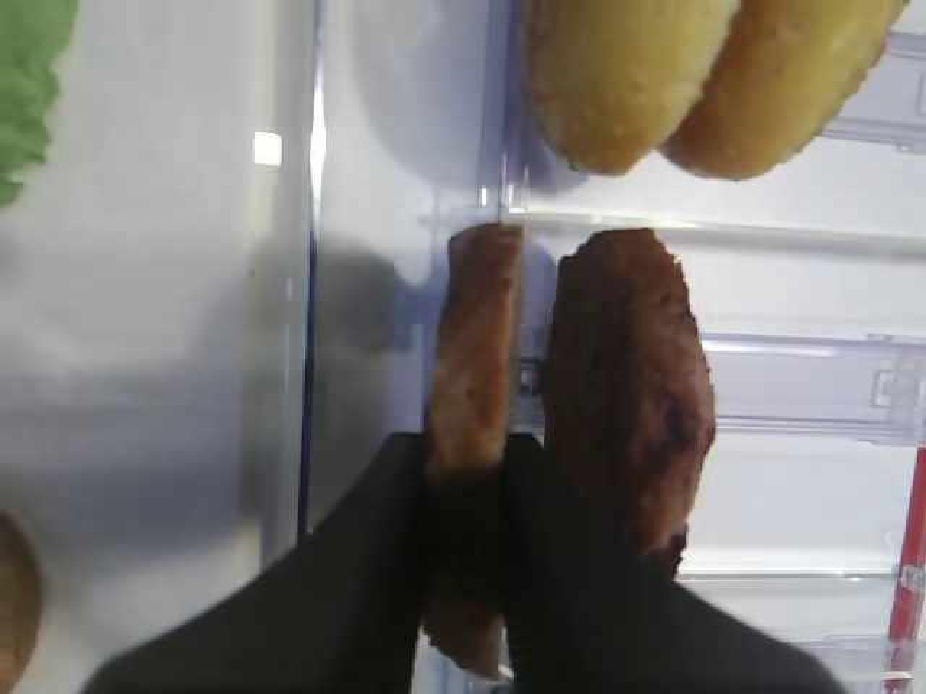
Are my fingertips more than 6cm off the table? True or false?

true

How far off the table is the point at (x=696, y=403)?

9.5cm

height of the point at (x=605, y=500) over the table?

7.8cm

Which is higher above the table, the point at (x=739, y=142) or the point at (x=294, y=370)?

the point at (x=739, y=142)

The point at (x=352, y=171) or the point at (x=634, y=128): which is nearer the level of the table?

the point at (x=352, y=171)

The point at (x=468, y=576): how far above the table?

12.4cm

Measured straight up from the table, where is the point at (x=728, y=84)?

8.2cm

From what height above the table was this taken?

22.4cm

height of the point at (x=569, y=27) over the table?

7.9cm

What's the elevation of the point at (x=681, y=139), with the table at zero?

6.5cm

